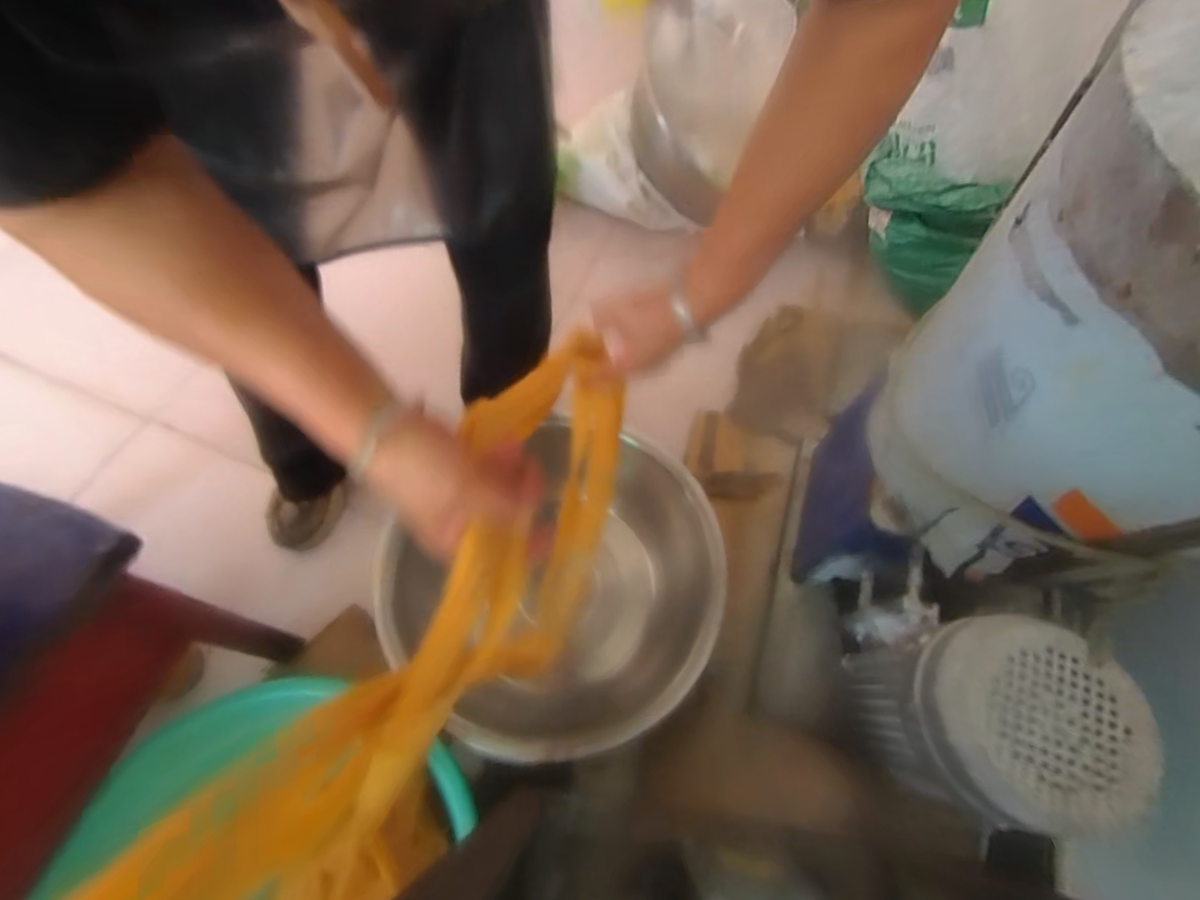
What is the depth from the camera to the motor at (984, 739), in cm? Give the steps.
Edge pixels: (858, 716), (1156, 719)
Actual size across the line of sight: about 27.4 cm
Size in pixels = sqrt((1156 - 858)^2 + (719 - 716)^2) = 298 px
Focal length: about 530 px
Distance = focal length * actual size / size in pixels = 530 * 27.4 / 298 = 48.7 cm
